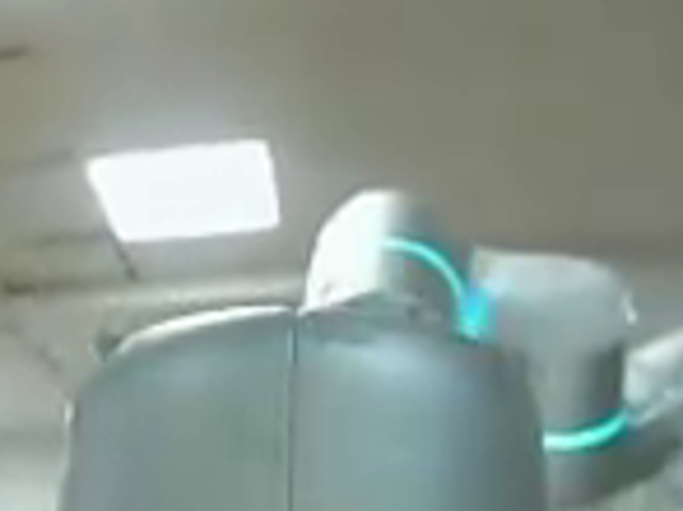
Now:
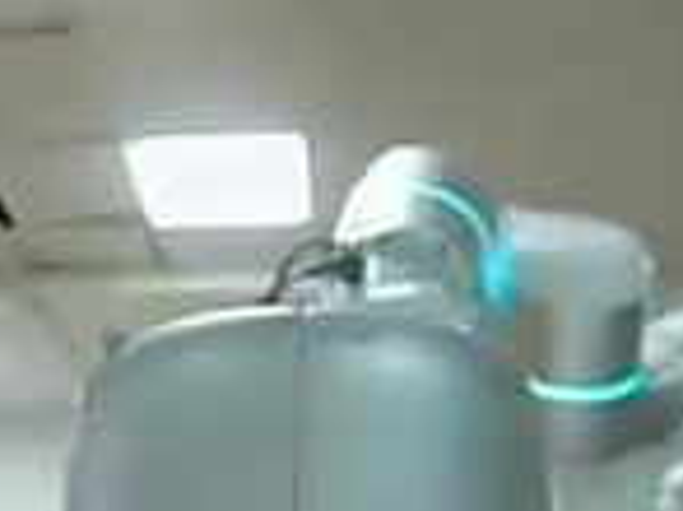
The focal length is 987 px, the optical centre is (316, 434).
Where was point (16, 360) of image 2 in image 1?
out of view
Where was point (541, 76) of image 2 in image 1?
[502, 69]
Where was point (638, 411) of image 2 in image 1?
[624, 451]
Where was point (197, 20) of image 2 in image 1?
[153, 36]
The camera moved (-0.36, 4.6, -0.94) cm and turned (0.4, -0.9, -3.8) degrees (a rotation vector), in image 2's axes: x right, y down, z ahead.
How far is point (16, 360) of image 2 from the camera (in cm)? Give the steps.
Match in image 1: out of view, so can't triangulate
Depth by eye ≈ 484.4 cm
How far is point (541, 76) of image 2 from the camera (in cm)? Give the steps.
Match in image 1: (502, 69)
Lens distortion: too large to triangulate
Depth by eye ≈ 279.7 cm
